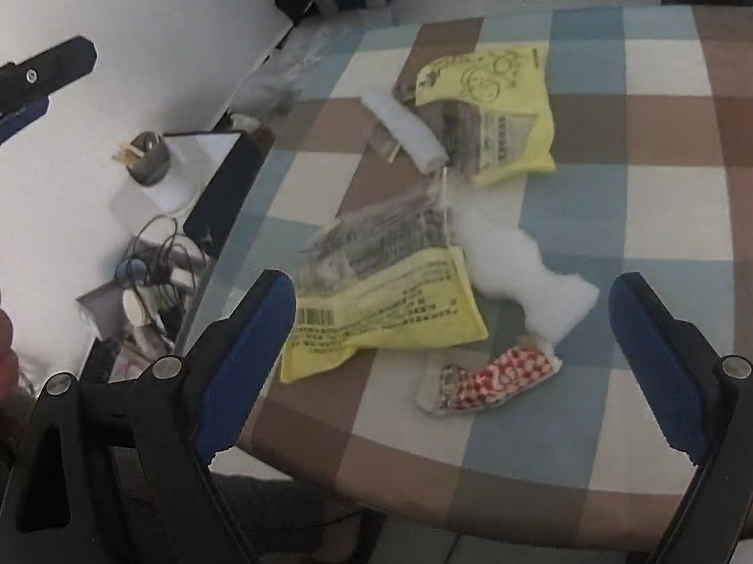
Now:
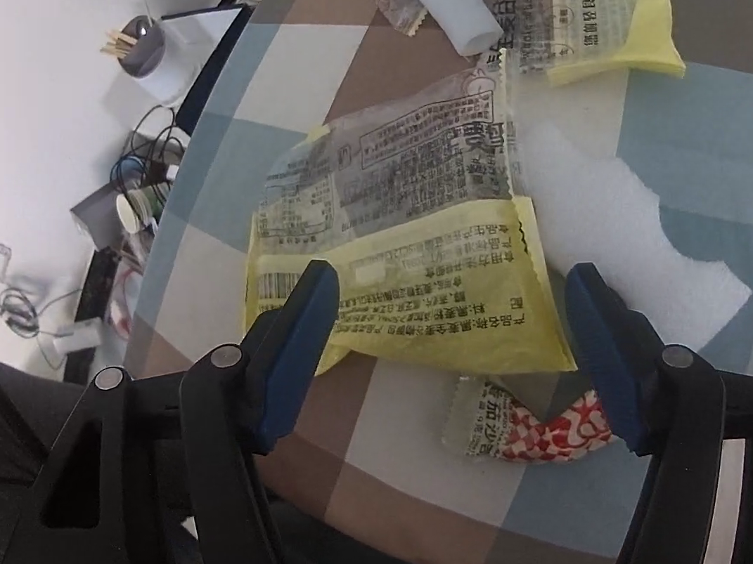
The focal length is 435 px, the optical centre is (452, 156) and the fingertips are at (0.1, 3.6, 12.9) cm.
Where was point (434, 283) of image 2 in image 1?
[407, 297]
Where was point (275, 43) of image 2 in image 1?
[295, 164]
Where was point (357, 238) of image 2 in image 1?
[360, 281]
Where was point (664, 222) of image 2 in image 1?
[549, 260]
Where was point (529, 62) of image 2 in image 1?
[464, 174]
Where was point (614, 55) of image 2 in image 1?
[514, 165]
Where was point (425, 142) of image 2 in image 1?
[401, 222]
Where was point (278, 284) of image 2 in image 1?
[308, 315]
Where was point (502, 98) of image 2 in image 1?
[444, 196]
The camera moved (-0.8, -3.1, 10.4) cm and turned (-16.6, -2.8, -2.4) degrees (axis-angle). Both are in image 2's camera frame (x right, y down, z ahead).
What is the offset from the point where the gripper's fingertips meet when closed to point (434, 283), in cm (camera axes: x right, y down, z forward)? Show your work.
In image 1: (407, 297)
Lens distortion: small
With the camera's turn undone = (407, 297) rotated by (16.6, 2.8, 2.4) degrees = (427, 165)
Shift in y = 165 - 283 = -118 px
Pixels from centre = 165 - 156 = 9 px
Depth = (focal length × move down - pixels from centre × move ahead) / shift = (435 × (-3.1) - 9 × 10.4) / (-118) = (-1348.5 - 93.6) / (-118) = -1442.1 / (-118) = 12.2 cm
Right of the camera = (x - centre x) × depth / focal length = (434 - 452) × 12.2 / 435 = -0.5 cm
Down from the camera = (y - centre y) × depth / focal length = (283 - 156) × 12.2 / 435 = 3.6 cm
Offset = (right, down, depth) - fingertips = (-0.5, 3.6, 12.2) - (0.1, 3.6, 12.9) = (-0.6, 0.0, -0.7) cm
If I closed now, would that point be between the fingertips? yes
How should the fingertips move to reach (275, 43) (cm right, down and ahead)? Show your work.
In image 1: (295, 164)
Lens distortion: too large to triangulate
Depth by eye ≈ 23.2 cm
Right of the camera ≈ -10.3 cm
Down from the camera ≈ -6.6 cm
Offset = (right, down, depth) - fingertips = (-10.3, -6.6, 23.2) - (0.1, 3.6, 12.9) = (-10.4, -10.2, 10.3) cm
If I closed now, would that point be between the fingertips? no
